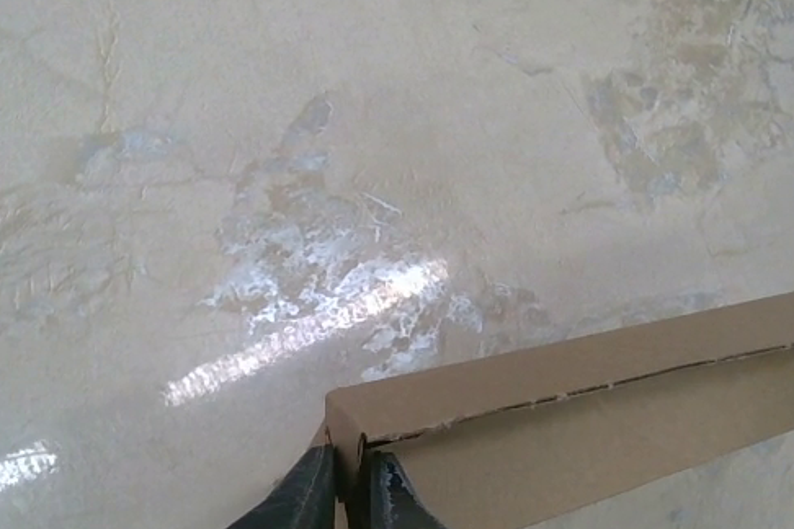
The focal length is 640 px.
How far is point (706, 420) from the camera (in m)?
0.181
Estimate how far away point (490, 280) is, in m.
0.315
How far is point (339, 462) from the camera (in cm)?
14.7
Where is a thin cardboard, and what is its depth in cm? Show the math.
Position in the image: (513, 440)
Edge pixels: (607, 333), (640, 485)
Apparent span = √((640 − 607)² + (485 − 333)²) = 156 px
Actual span ≈ 4.3 cm
Distance from the camera = focal length × actual span ÷ apparent span = 640 × 4.3 ÷ 156 = 17.6 cm
